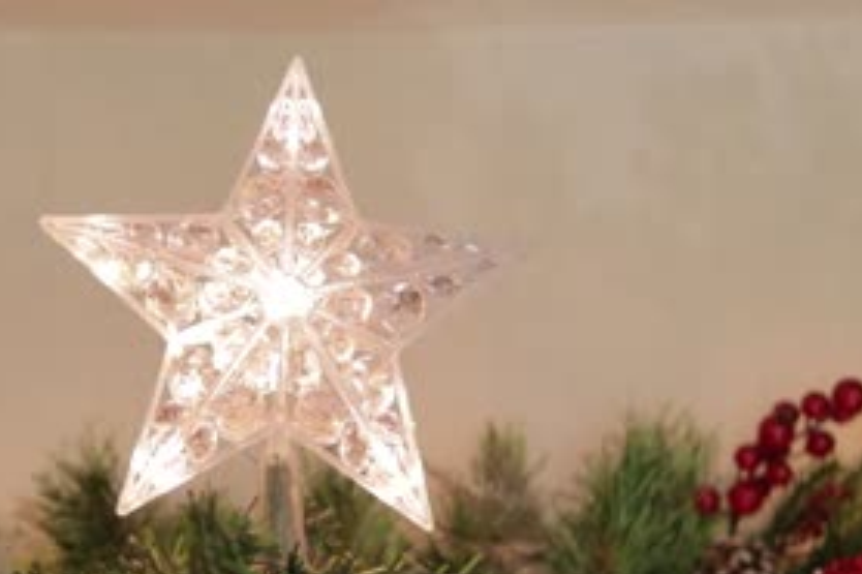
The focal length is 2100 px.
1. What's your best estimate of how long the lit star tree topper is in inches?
7.1 inches.
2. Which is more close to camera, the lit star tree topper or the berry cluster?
The lit star tree topper.
